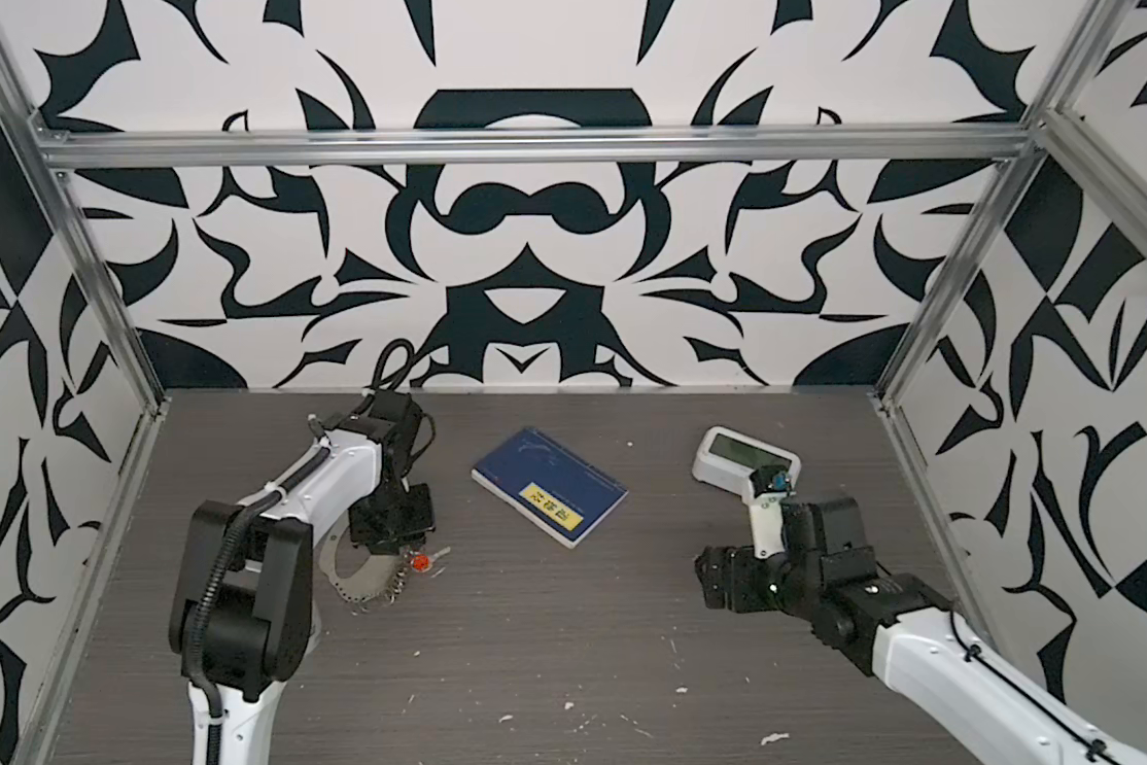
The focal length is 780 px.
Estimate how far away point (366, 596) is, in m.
1.00
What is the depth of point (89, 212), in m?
1.02
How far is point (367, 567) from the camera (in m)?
1.02
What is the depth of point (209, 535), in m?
0.59
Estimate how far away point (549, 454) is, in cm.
114.4
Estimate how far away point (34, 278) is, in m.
0.96
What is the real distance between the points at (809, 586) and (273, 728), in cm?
47.1
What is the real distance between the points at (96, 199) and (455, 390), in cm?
56.1
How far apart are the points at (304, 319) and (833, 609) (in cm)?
84.2
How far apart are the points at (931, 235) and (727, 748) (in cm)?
73.5
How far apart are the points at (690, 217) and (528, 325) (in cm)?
27.7
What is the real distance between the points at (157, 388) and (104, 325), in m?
0.15
